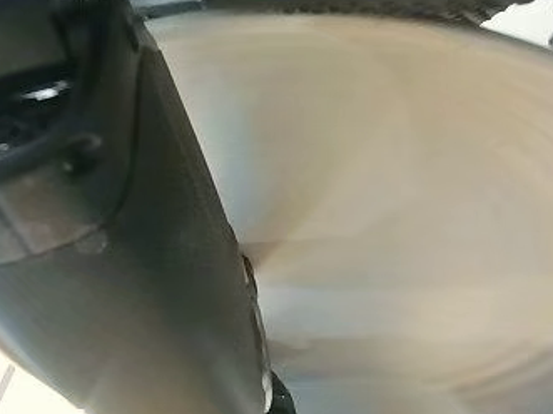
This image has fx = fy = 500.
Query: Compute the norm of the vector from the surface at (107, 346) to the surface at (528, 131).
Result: They're about 8.6 cm apart.
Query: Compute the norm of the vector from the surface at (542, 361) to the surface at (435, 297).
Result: They're about 4.2 cm apart.
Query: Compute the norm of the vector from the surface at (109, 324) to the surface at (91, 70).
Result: They're about 3.1 cm apart.
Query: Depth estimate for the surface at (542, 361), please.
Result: Looks like 15.3 cm.
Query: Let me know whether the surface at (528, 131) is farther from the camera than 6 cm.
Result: Yes
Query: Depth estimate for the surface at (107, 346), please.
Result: 6.5 cm or so.
